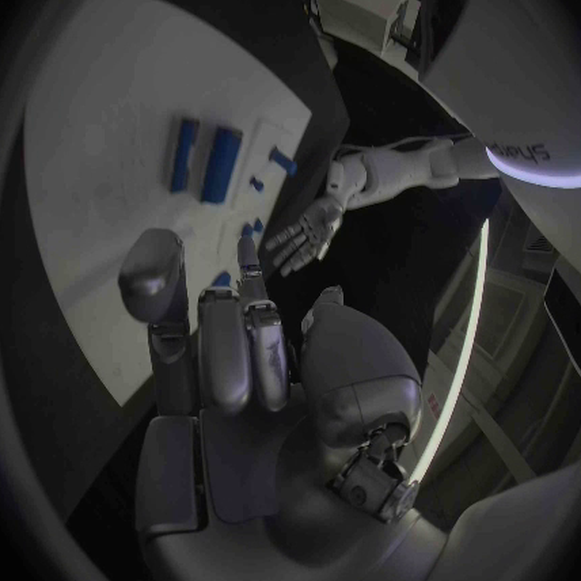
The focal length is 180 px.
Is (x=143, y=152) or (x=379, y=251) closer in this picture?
(x=143, y=152)

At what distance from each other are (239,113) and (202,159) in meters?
0.06

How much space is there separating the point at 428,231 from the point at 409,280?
1.125ft

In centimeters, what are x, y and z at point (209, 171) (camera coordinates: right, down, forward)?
(-8.2, -9.5, 15.8)

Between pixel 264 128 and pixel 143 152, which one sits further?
pixel 264 128

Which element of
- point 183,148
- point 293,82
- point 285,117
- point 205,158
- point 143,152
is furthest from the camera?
point 285,117

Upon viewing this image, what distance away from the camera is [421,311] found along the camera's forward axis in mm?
1056

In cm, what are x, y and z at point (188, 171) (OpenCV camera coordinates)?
(-10.0, -9.1, 14.6)

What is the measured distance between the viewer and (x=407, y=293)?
104.1 cm

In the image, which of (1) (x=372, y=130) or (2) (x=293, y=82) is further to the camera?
(1) (x=372, y=130)

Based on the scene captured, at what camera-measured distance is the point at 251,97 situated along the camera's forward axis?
15.9 centimetres

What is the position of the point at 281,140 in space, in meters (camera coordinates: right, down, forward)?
(-0.015, -0.200, 0.264)

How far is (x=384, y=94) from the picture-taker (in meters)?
0.89

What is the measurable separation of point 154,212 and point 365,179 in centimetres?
45.8

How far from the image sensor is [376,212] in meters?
1.00

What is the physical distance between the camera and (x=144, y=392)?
0.920 feet

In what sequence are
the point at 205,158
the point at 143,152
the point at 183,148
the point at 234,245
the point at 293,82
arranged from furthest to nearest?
the point at 234,245
the point at 293,82
the point at 205,158
the point at 183,148
the point at 143,152

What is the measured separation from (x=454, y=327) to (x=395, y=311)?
2353 mm

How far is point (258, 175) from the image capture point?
0.27 m

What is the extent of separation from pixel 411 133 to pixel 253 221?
52.02 inches

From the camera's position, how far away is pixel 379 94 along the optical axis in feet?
2.98

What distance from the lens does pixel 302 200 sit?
596 mm

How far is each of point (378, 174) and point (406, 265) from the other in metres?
0.83
